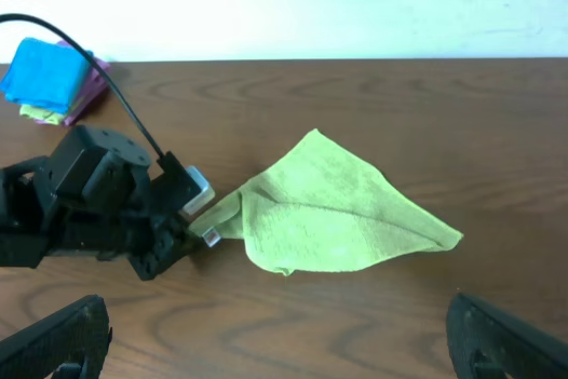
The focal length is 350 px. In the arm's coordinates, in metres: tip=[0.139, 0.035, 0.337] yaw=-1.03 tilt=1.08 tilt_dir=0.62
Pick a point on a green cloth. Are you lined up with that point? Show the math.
Green cloth: at (335, 211)
Spot straight below the gripper: below the image
Offset right in the image ≈ 0.038 m
Offset up in the image ≈ 0.246 m
Image right, in the arm's axes = (cos(yaw), sin(yaw)) = (cos(-1.03), sin(-1.03)) = (0.515, -0.857)
Image up, in the arm's axes = (-sin(yaw), cos(yaw)) = (0.857, 0.515)
Move = offset right × image right + offset up × image up = 0.038 × (0.515, -0.857) + 0.246 × (0.857, 0.515) = (0.230, 0.094) m
Goal = tip + move = (0.139, 0.035) + (0.230, 0.094) = (0.369, 0.129) m
Length of the move = √(0.230² + 0.094²) = 0.248 m
Lined up (within 0.02 m)? 0.248 ≥ 0.02, so no
